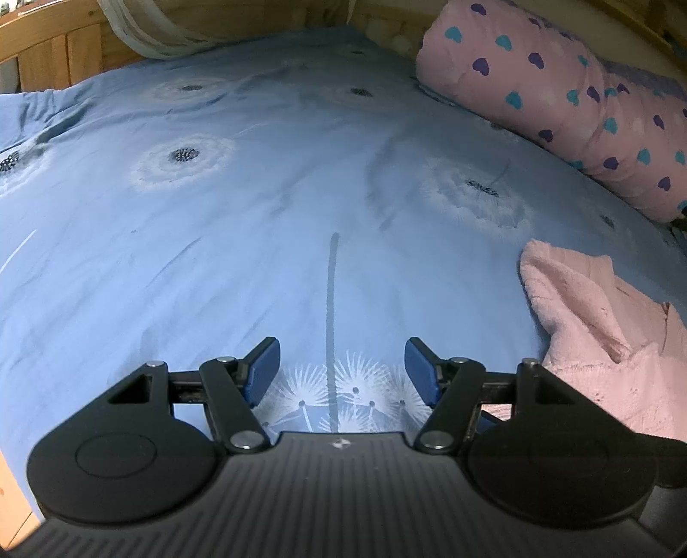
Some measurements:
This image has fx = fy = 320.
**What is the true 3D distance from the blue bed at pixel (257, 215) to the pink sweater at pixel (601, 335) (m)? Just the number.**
0.329

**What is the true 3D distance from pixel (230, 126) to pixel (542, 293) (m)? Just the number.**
0.434

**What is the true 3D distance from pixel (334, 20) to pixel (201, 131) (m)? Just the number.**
1.155

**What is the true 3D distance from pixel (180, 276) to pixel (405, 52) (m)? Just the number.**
1.410

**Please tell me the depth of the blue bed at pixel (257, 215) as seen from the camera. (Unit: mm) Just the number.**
280

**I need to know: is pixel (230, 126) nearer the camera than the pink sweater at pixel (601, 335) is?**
No.

